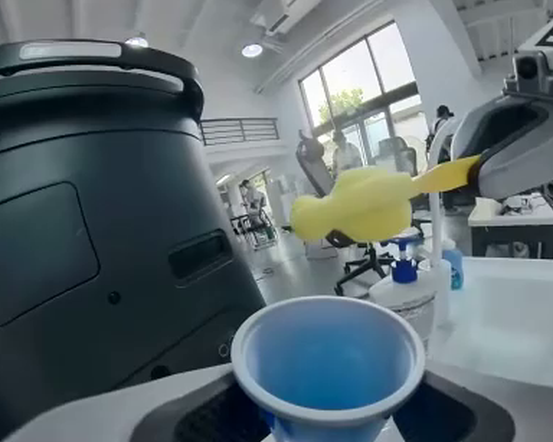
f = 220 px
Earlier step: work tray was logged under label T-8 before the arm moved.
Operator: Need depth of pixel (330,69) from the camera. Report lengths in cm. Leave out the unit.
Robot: 527.0
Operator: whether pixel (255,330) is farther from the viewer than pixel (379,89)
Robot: No
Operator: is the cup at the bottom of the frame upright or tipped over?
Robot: It's upright, with its open rim facing up.
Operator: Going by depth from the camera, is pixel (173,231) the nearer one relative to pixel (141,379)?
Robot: No
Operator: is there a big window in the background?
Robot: Yes, a tall one.
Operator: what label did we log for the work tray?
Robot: The work tray was logged under label T-8.
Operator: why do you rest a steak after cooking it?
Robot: Resting lets the juices redistribute so less runs out when you cut it.
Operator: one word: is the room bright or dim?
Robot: Bright
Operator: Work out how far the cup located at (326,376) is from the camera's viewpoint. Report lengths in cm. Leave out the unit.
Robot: 8.8
